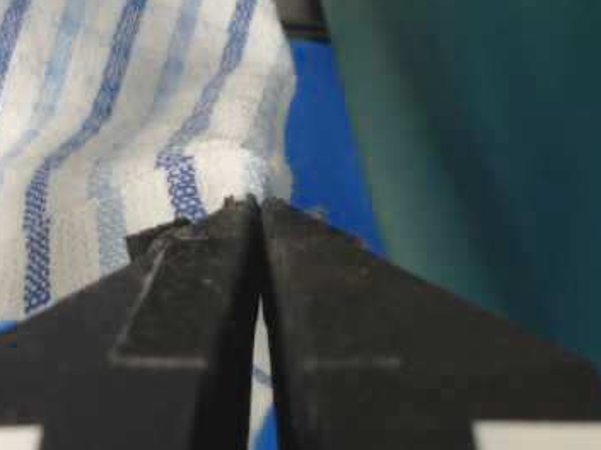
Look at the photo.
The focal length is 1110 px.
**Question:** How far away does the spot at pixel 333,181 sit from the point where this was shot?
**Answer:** 712 mm

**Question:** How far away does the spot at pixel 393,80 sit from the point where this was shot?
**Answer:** 708 mm

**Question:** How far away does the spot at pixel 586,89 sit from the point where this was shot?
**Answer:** 550 mm

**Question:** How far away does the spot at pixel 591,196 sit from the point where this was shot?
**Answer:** 544 mm

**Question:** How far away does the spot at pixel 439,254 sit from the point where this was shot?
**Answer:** 658 mm

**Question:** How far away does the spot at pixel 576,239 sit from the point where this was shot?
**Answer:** 556 mm

